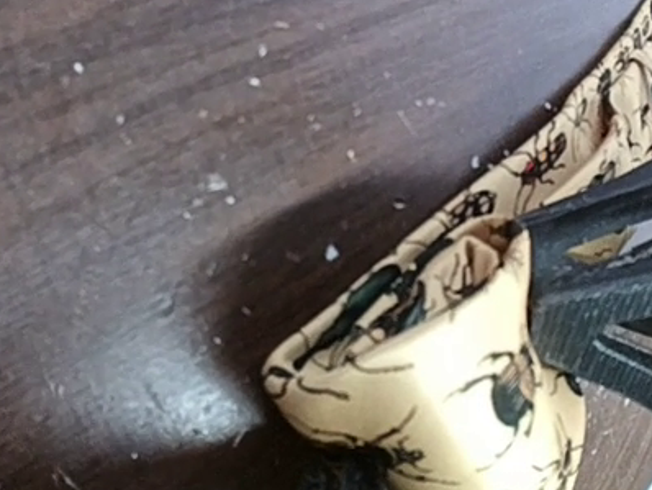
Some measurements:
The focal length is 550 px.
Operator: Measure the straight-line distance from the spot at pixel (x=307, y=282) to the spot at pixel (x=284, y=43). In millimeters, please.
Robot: Approximately 46 mm
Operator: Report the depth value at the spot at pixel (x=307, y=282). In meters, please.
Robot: Approximately 0.103 m
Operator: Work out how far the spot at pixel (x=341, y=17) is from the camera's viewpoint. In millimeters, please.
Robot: Approximately 112 mm
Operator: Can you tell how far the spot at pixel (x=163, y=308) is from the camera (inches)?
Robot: Approximately 3.3 in
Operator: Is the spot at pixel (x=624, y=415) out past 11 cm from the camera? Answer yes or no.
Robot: Yes
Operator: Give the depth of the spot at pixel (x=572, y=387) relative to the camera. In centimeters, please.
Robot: Approximately 11.0 cm
